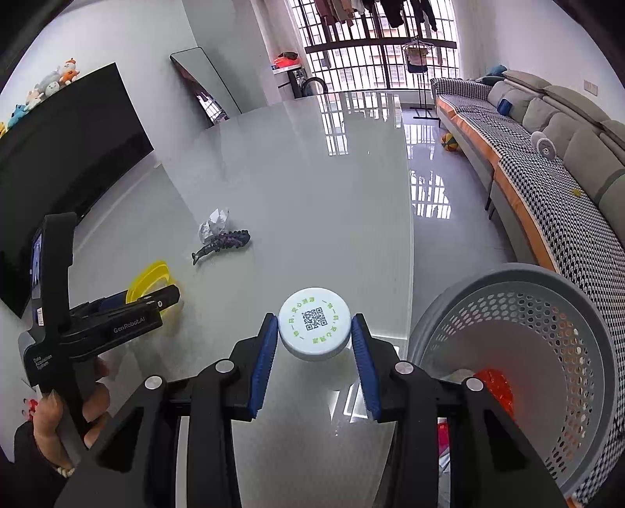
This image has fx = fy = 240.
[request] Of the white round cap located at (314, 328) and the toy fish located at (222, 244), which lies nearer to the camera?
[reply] The white round cap is nearer the lens.
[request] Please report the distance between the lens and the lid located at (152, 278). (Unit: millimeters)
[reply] It's roughly 233 mm from the lens.
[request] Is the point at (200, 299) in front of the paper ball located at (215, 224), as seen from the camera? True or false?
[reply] true
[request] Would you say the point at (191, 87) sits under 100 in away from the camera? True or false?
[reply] true
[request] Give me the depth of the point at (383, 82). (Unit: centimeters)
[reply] Roughly 265.1 cm from the viewpoint.
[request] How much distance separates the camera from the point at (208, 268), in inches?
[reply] 9.7 in, roughly.
